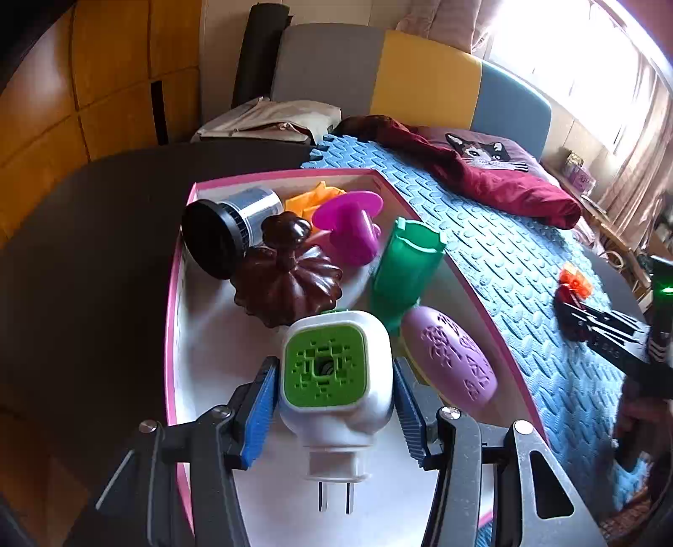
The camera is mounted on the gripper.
Distance of the brown pumpkin at (286, 282) from the lens?
0.128 metres
I want to know how far the pink tray at (170, 337) is from the camera.
0.115 metres
How far into the scene is the black-capped cylinder at (227, 236), counting from the camera?
0.140 metres
The green cup at (404, 269) is how far from the pink tray at (170, 337)?
0.137 metres
Estimate the camera's range to the green cup at (404, 269).
0.149 metres
Quick one: depth of the surface at (131, 306)?
0.162 metres
